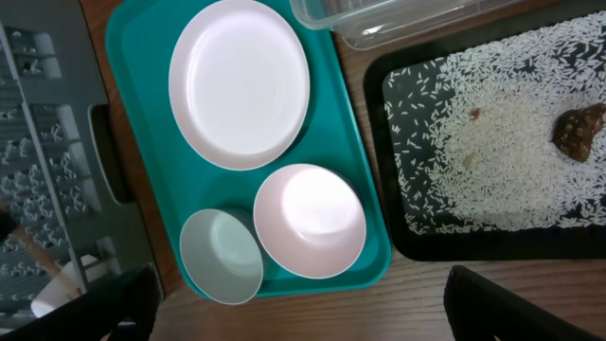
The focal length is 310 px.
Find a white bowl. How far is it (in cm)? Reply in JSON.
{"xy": [310, 221], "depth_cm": 35.1}
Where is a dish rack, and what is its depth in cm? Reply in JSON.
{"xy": [63, 193], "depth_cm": 39.1}
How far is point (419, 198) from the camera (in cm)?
30.3
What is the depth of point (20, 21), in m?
0.379
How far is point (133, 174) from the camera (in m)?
0.468
